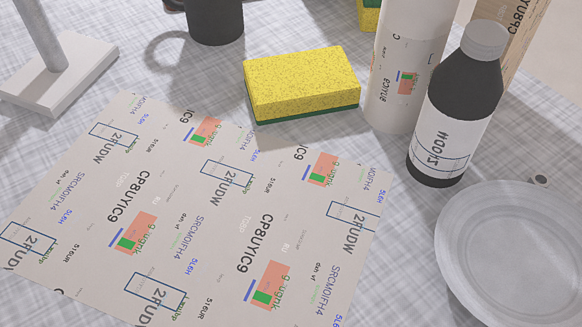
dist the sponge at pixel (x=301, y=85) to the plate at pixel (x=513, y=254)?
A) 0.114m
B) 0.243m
B
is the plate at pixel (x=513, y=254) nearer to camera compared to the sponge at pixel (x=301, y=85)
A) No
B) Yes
B
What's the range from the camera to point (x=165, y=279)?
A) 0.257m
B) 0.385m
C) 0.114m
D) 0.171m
B
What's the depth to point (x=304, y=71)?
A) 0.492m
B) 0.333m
A
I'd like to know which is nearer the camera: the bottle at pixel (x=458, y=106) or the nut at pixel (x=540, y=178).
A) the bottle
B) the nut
A
